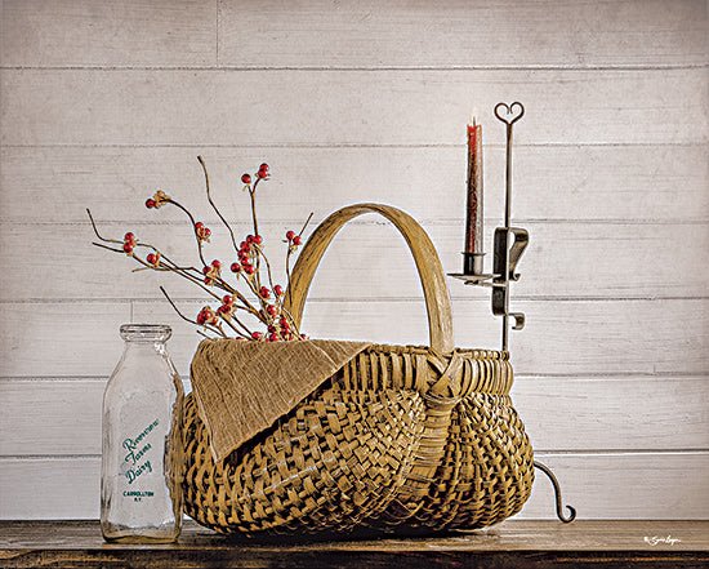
Would you say the glass milk bottle @ x=142, y=443 is wider than 10 cm?
nope
Does a 69 cm opening suffice to grasp the woven basket @ x=377, y=431 across its width?
yep
What's the z-distance of the berry branch @ x=213, y=270 from the camera? Reply in plain English.
The range from the camera to the berry branch @ x=213, y=270 is 141 cm.
